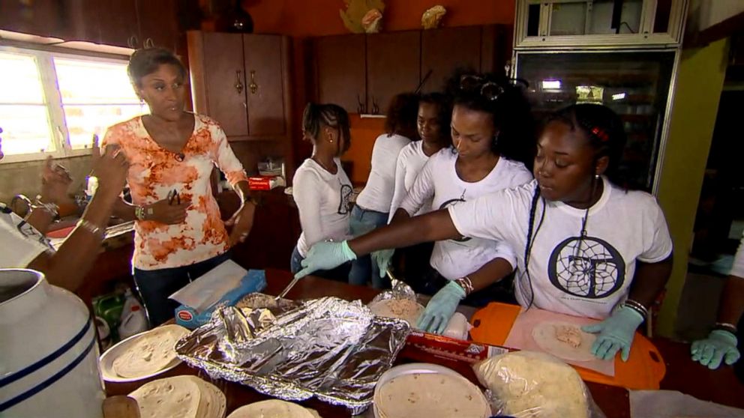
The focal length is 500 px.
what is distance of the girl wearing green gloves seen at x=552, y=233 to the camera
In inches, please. 52.2 in or so.
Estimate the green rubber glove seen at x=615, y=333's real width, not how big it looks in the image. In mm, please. 85 mm
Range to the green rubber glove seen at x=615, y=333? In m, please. Maybe 1.115 m.
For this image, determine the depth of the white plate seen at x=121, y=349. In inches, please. Close to 44.5 in.
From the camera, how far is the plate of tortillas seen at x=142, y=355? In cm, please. The depth is 110.7 cm.
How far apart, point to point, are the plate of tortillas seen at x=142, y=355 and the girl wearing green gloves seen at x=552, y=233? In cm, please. Estimated: 104.2 cm.
